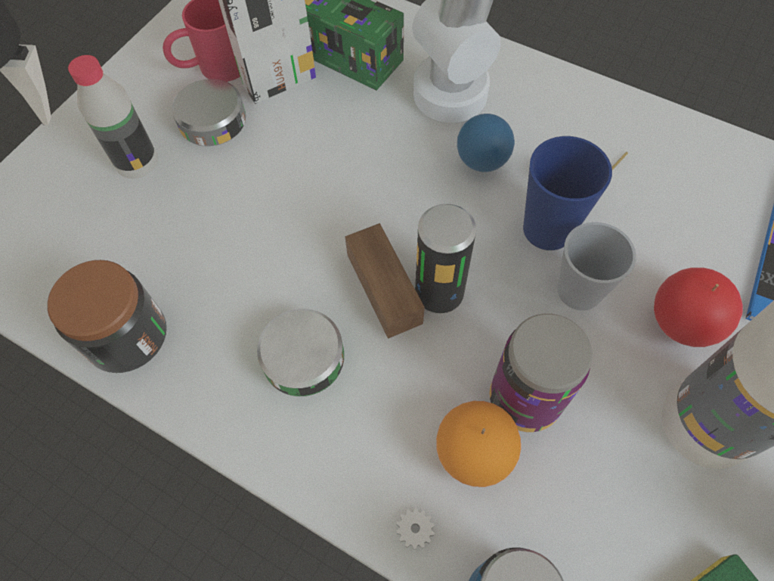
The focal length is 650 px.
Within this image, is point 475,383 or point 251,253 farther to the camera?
point 251,253

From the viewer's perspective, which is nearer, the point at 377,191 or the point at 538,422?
the point at 538,422

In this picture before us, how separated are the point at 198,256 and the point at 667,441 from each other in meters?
0.528

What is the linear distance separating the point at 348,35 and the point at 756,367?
57.9 cm

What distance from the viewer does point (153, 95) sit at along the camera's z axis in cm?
85.1

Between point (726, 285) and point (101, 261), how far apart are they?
60.0 cm

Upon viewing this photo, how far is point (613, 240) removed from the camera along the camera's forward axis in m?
0.659

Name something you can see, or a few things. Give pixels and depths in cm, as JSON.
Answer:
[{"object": "ball", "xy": [485, 142], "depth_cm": 73.1}, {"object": "cup", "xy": [595, 261], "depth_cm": 69.5}]

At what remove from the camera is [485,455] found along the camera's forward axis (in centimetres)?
56.2

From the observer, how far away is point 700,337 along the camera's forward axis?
0.631 metres

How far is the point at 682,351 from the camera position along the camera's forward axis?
0.675 m

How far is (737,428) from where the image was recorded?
53.1 centimetres

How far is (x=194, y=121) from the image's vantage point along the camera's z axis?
784 millimetres

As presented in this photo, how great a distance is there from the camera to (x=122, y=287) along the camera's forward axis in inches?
24.15

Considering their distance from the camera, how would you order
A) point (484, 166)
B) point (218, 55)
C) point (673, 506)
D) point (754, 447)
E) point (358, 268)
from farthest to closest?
point (218, 55), point (484, 166), point (358, 268), point (673, 506), point (754, 447)

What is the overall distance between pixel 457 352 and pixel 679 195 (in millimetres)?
331

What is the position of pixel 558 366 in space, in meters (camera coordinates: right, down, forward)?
(0.141, 0.062, 0.535)

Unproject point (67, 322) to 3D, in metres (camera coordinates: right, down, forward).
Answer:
(-0.291, 0.029, 0.597)
